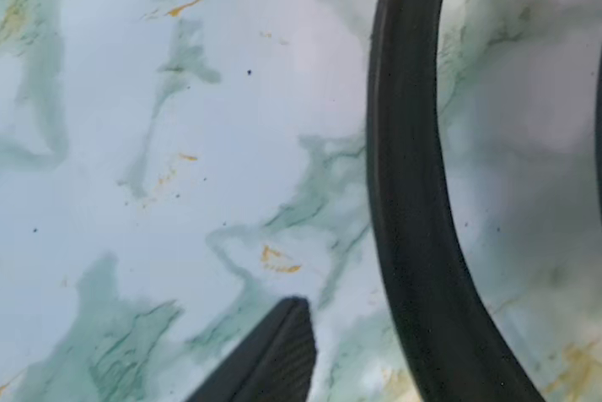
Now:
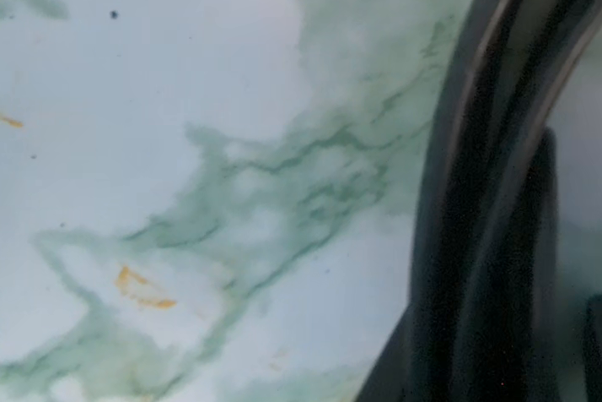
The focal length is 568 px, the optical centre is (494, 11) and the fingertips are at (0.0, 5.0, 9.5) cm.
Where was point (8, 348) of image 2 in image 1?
[192, 325]
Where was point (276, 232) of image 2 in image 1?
[362, 199]
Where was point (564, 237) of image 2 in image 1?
[542, 160]
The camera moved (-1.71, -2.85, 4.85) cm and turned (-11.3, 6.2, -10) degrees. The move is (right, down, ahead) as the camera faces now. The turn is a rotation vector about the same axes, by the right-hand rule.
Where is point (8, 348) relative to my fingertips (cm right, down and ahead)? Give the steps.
In image 1: (192, 325)
Lens distortion: small
With the camera's turn undone = (192, 325) rotated by (11.3, -6.2, 10) degrees = (95, 148)
Shift in y = 148 - 348 = -200 px
Pixels from centre = 148 - 11 = 137 px
Depth = (focal length * move down - pixels from centre * move ahead) / shift = (568 * (-2.85) - 137 * 4.85) / (-200) = (-1618.8 - 664.45) / (-200) = -2283.25 / (-200) = 11.4 cm
Right of the camera ≈ -9.8 cm
Down from the camera ≈ 6.4 cm
From the fingertips = (right, down, depth) - fingertips = (-9.8, 6.4, 11.4) - (0.0, 5.0, 9.5) = (-9.8, 1.4, 1.9) cm
Between the fingers? no
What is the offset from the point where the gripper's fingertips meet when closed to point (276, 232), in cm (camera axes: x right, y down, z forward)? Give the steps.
In image 1: (362, 199)
Lens distortion: small
With the camera's turn undone = (362, 199) rotated by (11.3, -6.2, 10) degrees = (281, 55)
Shift in y = 55 - 232 = -177 px
Pixels from centre = 55 - 11 = 44 px
Depth = (focal length * move down - pixels from centre * move ahead) / shift = (568 * (-2.85) - 44 * 4.85) / (-177) = (-1618.8 - 213.4) / (-177) = -1832.2 / (-177) = 10.4 cm
Right of the camera ≈ -4.0 cm
Down from the camera ≈ 3.8 cm
From the fingertips = (right, down, depth) - fingertips = (-4.0, 3.8, 10.4) - (0.0, 5.0, 9.5) = (-4.0, -1.2, 0.9) cm
Between the fingers? maybe
